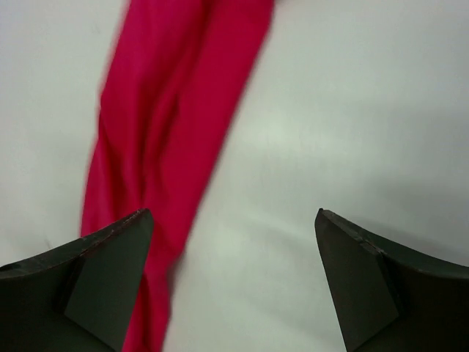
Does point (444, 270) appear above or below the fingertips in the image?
Below.
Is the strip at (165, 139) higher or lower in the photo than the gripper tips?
Higher.
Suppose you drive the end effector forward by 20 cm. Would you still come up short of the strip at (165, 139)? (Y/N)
N.
